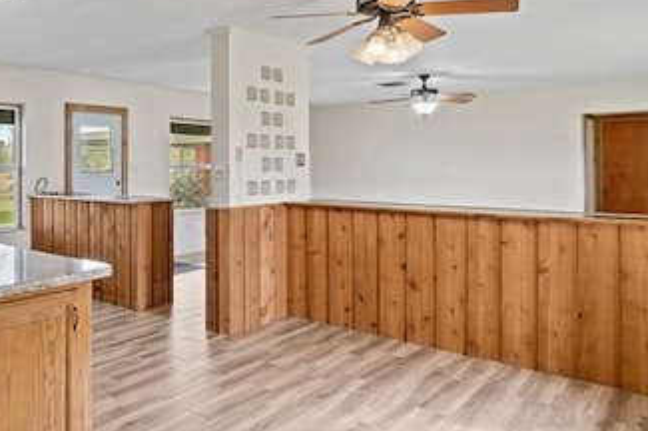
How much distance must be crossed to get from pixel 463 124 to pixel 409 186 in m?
1.25

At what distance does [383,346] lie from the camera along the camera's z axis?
4423mm

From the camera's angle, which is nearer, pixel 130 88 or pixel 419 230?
pixel 419 230

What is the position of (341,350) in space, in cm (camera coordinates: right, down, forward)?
(8, 90, 428)

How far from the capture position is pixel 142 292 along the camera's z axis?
16.7ft

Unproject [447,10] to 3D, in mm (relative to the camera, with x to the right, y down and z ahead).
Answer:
(576, -996, 2983)

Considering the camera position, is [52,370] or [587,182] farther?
[587,182]

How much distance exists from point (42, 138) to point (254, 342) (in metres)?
3.33

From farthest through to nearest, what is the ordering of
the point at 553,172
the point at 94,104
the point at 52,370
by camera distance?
the point at 553,172 > the point at 94,104 > the point at 52,370

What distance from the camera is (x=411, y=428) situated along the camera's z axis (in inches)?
124

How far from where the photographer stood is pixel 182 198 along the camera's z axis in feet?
25.6

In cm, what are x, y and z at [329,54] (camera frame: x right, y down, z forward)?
(4, -152, 564)

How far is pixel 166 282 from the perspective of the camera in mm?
5336

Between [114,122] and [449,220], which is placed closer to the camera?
[449,220]

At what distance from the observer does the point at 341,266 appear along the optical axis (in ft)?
15.7

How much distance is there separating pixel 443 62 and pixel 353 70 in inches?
36.6

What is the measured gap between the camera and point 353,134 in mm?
10128

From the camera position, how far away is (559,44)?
5483mm

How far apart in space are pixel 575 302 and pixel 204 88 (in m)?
5.18

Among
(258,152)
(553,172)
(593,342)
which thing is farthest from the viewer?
(553,172)

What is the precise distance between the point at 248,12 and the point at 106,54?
189 cm

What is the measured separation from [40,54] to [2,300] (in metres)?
3.78

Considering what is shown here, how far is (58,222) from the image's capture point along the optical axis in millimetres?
5562
